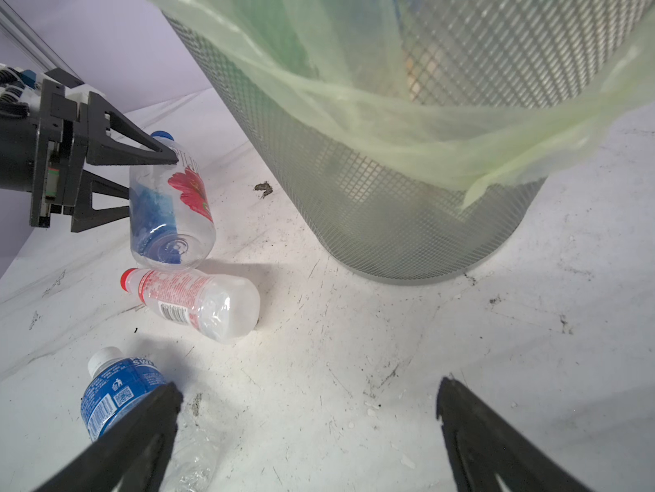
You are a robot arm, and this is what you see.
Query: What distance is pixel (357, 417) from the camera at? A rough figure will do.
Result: 22 cm or so.
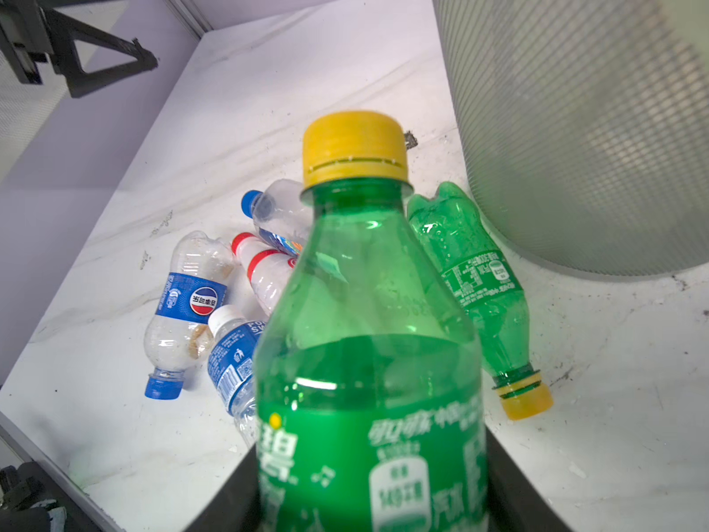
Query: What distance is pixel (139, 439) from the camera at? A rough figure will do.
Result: 33 cm or so.
